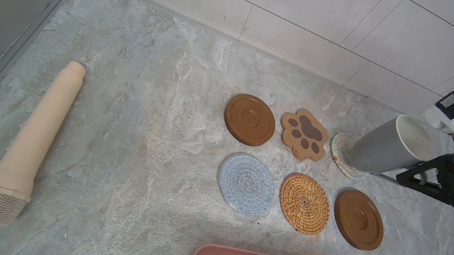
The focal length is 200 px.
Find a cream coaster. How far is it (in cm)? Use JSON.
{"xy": [341, 154], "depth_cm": 45.0}
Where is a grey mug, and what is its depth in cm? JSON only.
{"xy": [383, 148], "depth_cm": 34.9}
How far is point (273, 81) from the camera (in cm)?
48.0
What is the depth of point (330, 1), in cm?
42.1
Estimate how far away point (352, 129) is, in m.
0.505
